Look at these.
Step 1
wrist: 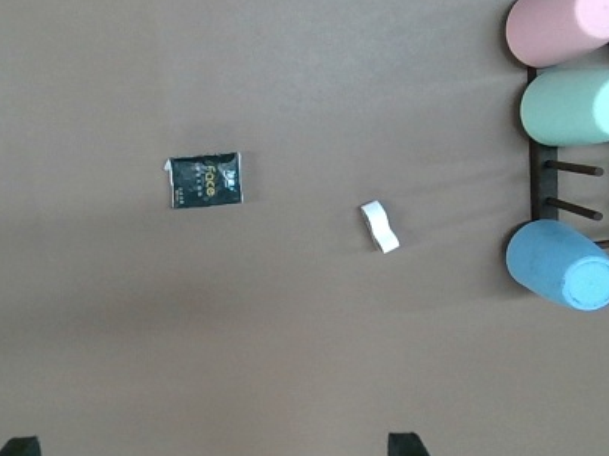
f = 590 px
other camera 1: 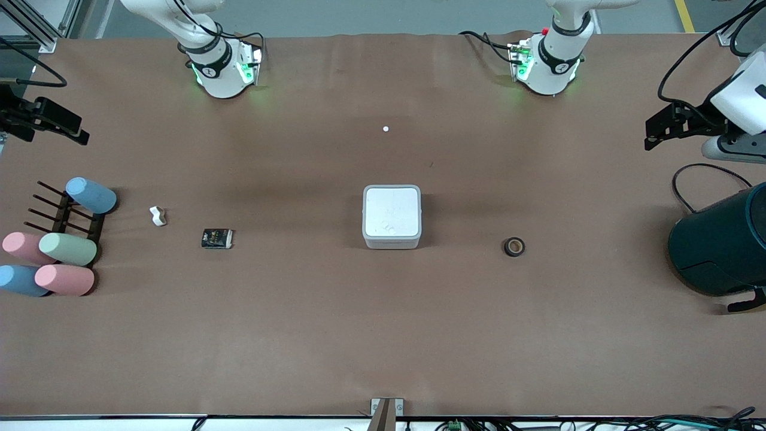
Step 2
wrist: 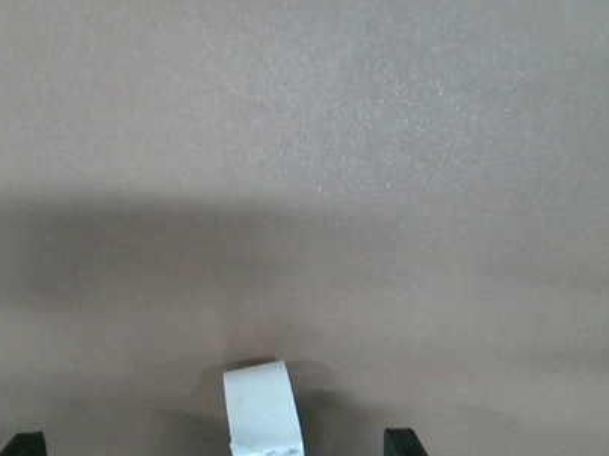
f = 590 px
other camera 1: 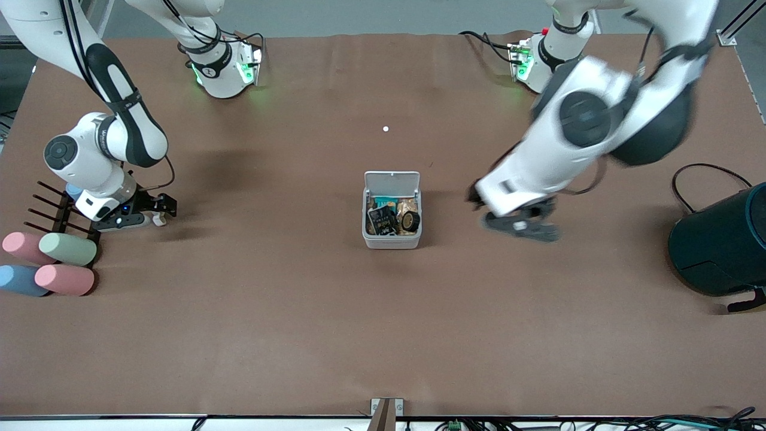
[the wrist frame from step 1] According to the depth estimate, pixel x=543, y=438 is 70.5 centimeters from the camera.
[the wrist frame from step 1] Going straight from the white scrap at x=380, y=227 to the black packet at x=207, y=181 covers 18.9 centimeters.
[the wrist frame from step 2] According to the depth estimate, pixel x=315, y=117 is 16.2 centimeters from the camera.
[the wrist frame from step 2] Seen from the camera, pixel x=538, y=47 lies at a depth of 16.5 centimeters.
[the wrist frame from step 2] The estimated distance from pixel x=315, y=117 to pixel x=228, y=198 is 3.3 centimeters.
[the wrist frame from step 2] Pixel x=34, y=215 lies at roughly 15.8 centimeters from the camera.
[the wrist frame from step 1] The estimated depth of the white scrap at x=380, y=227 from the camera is 62.6 centimeters.
